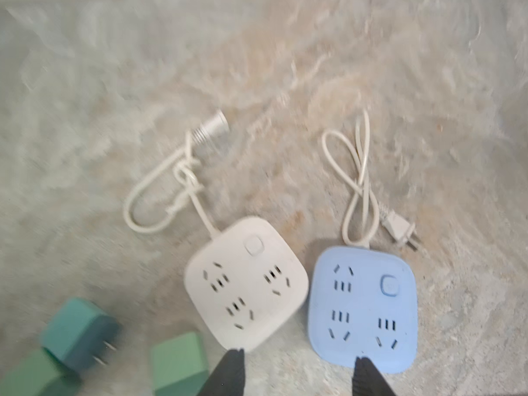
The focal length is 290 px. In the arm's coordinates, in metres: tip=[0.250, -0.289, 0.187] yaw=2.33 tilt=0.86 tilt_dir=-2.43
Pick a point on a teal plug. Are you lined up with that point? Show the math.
Teal plug: at (81, 331)
Spot straight below the gripper: (283, 340)
Error right in the image ≈ -0.176 m
Error up in the image ≈ 0.010 m
Image right, in the arm's axes = (cos(yaw), sin(yaw)) = (cos(2.33), sin(2.33)) = (-0.688, 0.725)
Image up, in the arm's axes = (-sin(yaw), cos(yaw)) = (-0.725, -0.688)
Move = error right * image right + error up * image up = -0.176 * (-0.688, 0.725) + 0.010 * (-0.725, -0.688) = (0.114, -0.134) m
New position = tip + move = (0.250, -0.289) + (0.114, -0.134) = (0.364, -0.423) m
Length of the move = sqrt(0.114^2 + (-0.134)^2) = 0.176 m
Lined up (within 0.02 m)? 0.176 >= 0.02, so no
